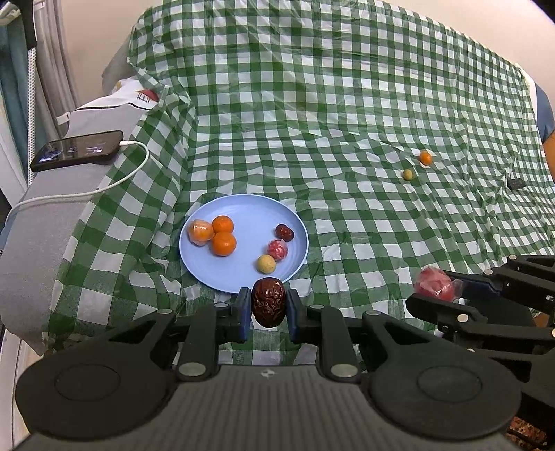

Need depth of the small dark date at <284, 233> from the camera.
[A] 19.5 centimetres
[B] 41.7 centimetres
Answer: B
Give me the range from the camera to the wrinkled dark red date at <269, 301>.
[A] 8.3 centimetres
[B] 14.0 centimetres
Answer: B
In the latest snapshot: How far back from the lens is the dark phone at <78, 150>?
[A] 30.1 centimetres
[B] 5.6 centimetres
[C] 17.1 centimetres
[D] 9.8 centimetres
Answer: A
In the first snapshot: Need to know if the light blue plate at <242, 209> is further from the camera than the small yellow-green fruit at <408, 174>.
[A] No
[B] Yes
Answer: A
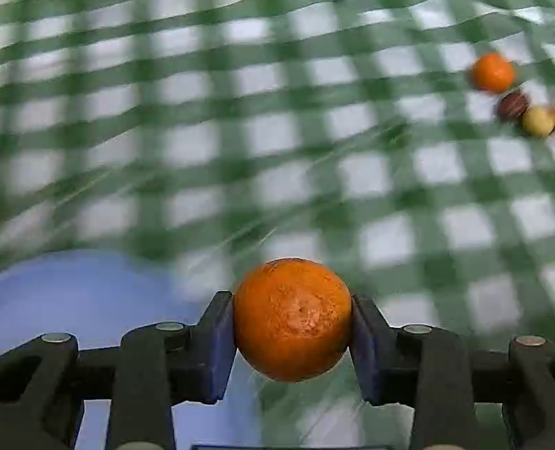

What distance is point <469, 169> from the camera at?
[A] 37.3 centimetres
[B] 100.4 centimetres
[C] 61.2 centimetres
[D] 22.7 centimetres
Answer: A
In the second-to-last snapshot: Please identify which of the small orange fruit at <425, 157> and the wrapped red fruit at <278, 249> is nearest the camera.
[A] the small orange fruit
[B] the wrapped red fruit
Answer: B
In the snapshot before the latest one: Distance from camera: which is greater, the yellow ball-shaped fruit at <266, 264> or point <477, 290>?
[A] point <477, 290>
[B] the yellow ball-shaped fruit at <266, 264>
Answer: B
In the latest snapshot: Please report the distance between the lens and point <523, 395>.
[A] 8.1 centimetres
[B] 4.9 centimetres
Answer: A
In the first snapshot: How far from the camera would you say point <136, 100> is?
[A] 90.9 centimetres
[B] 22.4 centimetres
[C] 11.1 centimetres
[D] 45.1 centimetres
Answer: D
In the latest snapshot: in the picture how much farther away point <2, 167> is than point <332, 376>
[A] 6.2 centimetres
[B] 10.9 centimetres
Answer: A
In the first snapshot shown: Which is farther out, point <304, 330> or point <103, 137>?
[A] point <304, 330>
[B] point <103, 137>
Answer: B
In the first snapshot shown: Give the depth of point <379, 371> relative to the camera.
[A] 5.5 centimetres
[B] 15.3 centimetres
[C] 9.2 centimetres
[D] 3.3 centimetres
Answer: A
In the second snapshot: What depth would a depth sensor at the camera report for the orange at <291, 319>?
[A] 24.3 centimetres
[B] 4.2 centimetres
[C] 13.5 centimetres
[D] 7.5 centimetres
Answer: C
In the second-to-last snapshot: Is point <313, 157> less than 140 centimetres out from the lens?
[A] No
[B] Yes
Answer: B
